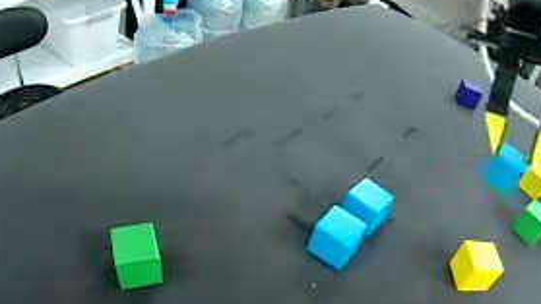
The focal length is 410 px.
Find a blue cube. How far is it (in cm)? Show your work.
Position in the image: (338, 231)
Edge pixels: (323, 259), (350, 215)
Span in pixels = sqrt((350 - 323)^2 + (259 - 215)^2) = 52 px
Real span: about 3.9 cm
Distance = focal length * real span / span in pixels = 410 * 3.9 / 52 = 30.8 cm
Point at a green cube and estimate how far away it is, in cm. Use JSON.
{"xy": [136, 250], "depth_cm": 23.9}
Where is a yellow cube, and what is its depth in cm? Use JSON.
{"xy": [477, 266], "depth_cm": 30.2}
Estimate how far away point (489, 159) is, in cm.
48.2
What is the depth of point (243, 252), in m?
0.296
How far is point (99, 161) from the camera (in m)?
0.321
